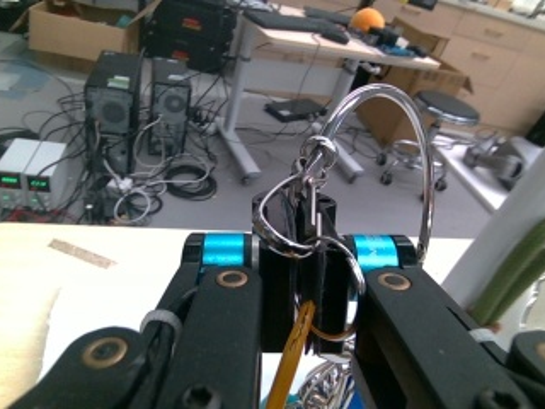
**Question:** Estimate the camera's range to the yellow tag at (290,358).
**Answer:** ~8 centimetres.

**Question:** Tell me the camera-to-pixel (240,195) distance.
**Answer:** ~157 centimetres.

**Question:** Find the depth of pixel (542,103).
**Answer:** ~301 centimetres.

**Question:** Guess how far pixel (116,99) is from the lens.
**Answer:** ~128 centimetres.

